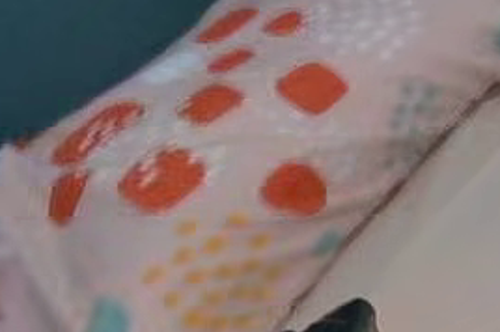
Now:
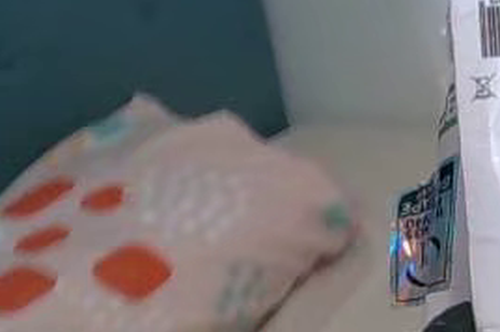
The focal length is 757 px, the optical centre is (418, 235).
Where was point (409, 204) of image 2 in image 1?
moved
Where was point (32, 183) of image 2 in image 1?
[221, 13]
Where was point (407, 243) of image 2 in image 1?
moved
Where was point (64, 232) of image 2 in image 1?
[250, 54]
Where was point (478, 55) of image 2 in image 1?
moved
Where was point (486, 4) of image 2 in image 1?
out of view
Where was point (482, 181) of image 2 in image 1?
moved
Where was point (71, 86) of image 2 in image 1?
out of view
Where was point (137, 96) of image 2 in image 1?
out of view
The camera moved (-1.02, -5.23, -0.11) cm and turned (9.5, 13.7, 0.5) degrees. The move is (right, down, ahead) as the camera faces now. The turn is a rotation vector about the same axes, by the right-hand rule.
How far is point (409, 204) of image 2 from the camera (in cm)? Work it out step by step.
Same point in image 1: it moved, so can't triangulate
Depth by eye ≈ 14.9 cm
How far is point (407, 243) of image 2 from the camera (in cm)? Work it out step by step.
Same point in image 1: it moved, so can't triangulate
Depth by eye ≈ 14.3 cm
